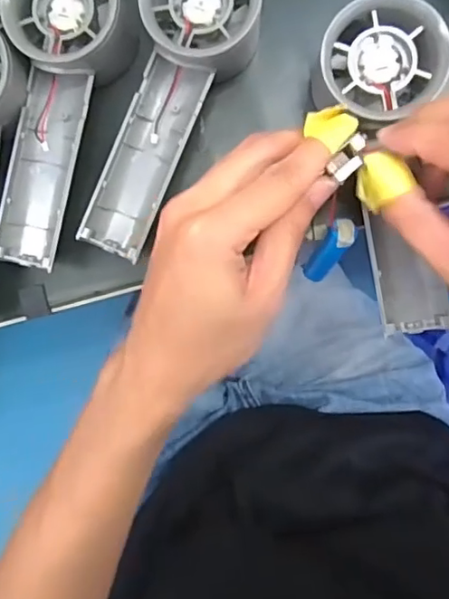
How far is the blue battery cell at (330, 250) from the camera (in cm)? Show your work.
Edges: (351, 220), (310, 280)
Real size ~ 4.0 cm
Apparent size = sqrt((351 - 310)**2 + (280 - 220)**2) = 73 px
Focal length ~ 560 px
Distance = focal length * real size / apparent size = 560 * 4.0 / 73 = 30.7 cm
